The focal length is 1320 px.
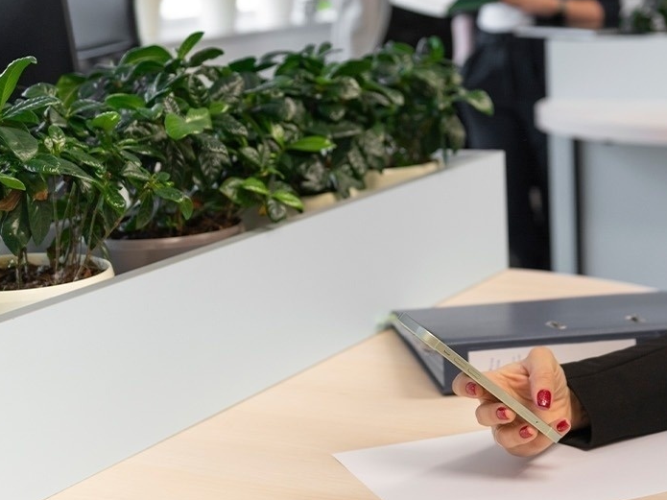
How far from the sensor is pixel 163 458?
1.26m

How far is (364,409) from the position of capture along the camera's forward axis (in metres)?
1.37

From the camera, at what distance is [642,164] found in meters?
3.27

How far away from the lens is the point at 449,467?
3.96ft

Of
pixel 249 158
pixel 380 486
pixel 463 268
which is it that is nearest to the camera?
pixel 380 486

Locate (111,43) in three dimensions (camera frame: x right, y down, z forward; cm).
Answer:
(-32, -30, 193)

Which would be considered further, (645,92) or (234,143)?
(645,92)

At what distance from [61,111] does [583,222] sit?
2.41m

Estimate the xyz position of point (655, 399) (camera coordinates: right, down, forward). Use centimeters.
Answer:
(32, 15, 129)

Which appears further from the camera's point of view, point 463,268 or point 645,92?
point 645,92

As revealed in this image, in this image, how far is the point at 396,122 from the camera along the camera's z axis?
1726 mm

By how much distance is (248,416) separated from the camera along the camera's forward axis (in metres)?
1.36

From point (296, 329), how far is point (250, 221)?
0.15m

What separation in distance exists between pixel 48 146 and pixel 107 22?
0.76m

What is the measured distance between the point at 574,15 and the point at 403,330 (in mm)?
2664

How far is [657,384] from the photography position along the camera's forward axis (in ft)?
4.27

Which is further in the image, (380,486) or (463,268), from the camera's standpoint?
(463,268)

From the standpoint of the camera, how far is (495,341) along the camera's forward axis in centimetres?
142

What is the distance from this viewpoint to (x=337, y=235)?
1528 mm

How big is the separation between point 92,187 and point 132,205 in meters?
0.19

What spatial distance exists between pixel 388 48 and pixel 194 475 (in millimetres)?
819

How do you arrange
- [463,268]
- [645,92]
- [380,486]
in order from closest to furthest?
1. [380,486]
2. [463,268]
3. [645,92]

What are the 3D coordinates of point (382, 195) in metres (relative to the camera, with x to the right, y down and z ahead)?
(0.06, -0.07, 1.61)
